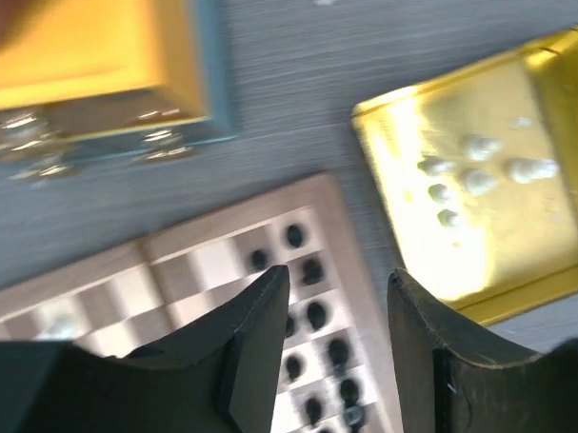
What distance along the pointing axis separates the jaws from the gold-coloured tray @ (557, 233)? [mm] 122
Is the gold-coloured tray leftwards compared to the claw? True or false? false
